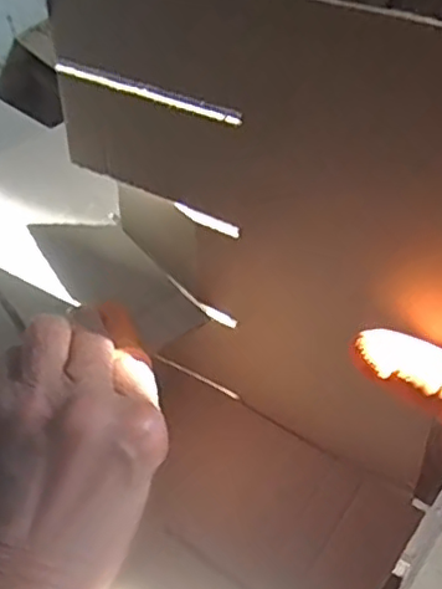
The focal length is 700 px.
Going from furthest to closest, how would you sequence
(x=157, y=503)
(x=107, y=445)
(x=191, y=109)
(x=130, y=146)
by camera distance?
1. (x=157, y=503)
2. (x=130, y=146)
3. (x=191, y=109)
4. (x=107, y=445)

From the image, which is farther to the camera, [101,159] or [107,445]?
[101,159]

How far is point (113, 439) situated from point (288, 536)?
0.124 m

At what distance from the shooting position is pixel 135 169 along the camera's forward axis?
31.8 cm

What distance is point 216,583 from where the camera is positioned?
325 mm

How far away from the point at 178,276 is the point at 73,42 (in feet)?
0.371

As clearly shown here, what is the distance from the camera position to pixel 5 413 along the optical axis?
0.259 metres

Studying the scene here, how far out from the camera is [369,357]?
0.820ft

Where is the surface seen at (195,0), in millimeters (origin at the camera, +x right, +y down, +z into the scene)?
(-9, -103, 256)

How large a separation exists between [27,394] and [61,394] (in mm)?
12

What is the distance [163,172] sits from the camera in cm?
30.9

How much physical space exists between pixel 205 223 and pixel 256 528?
0.149 meters

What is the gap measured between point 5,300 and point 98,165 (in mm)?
87

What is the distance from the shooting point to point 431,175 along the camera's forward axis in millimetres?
229

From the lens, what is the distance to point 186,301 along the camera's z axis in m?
0.343

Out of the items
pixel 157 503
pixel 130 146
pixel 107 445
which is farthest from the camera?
pixel 157 503

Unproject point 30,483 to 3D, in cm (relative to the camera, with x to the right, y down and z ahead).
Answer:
(-6.9, 6.9, 25.2)

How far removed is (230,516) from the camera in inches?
13.25

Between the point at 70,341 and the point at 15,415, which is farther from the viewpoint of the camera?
the point at 70,341

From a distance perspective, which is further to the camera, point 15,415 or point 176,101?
point 176,101

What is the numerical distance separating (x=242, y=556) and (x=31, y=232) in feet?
0.680

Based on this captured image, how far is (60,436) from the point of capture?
251 millimetres

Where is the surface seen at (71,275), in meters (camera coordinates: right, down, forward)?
(-0.077, -0.010, 0.369)
